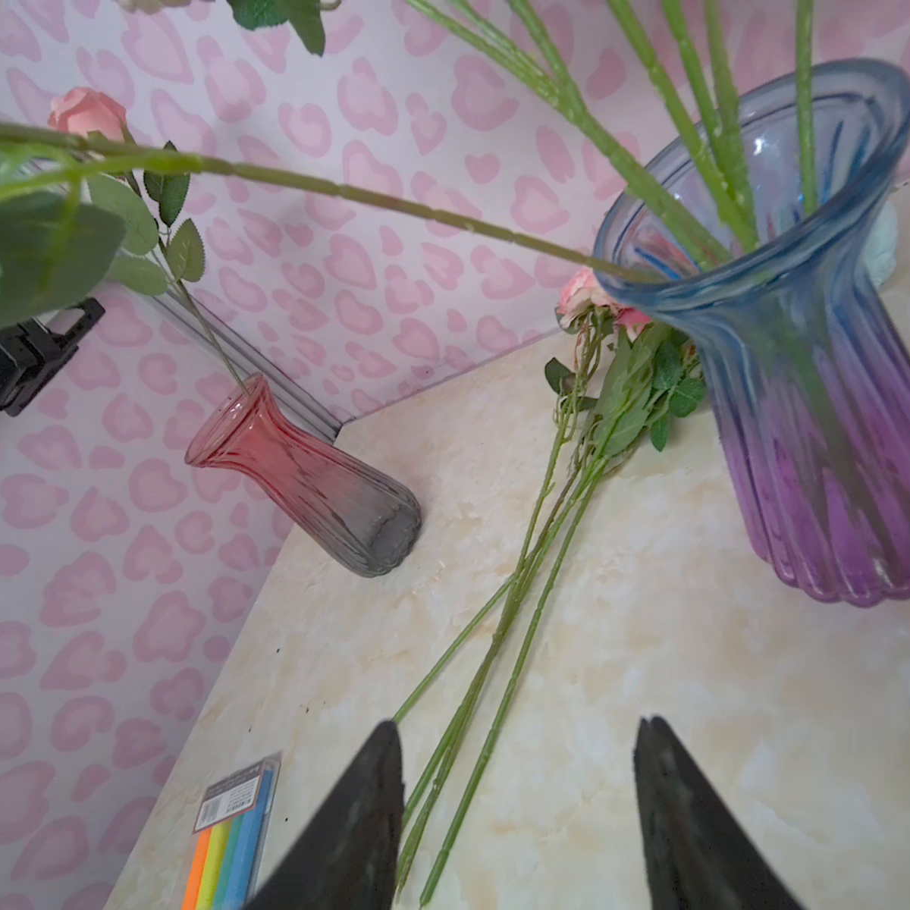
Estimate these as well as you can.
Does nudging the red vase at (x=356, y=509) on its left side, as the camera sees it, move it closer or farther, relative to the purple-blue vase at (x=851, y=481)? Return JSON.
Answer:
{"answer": "closer"}
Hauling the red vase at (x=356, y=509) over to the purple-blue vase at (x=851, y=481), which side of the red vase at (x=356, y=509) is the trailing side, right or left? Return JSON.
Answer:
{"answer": "left"}
